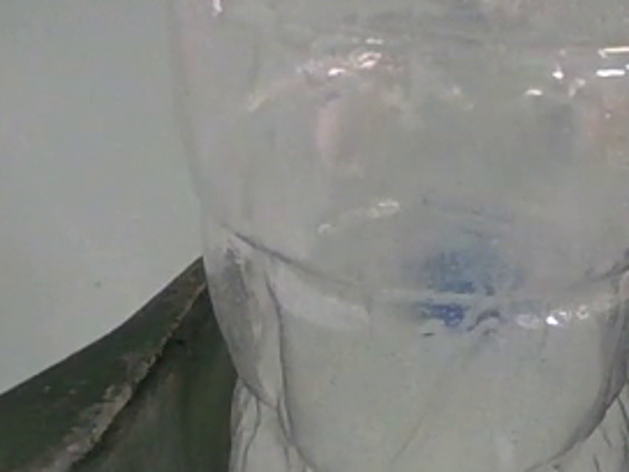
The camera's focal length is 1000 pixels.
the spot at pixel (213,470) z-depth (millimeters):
123
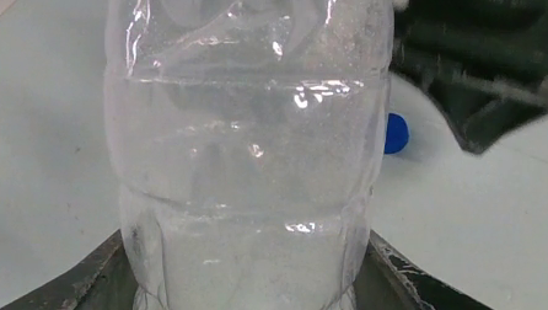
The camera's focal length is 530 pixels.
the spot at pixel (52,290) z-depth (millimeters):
95
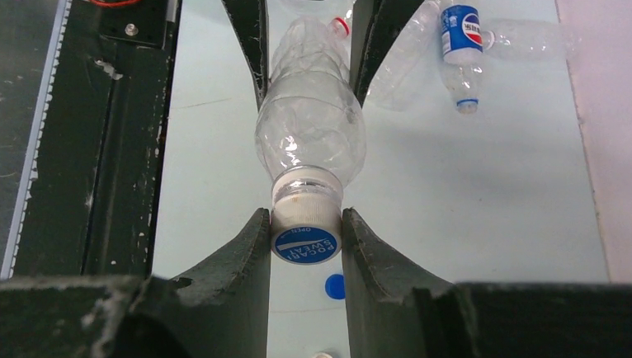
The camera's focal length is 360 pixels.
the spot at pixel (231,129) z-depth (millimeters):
445
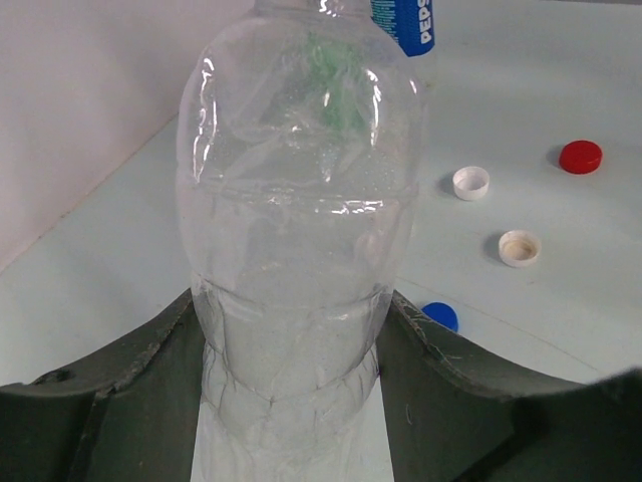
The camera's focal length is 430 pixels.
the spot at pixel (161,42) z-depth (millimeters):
601
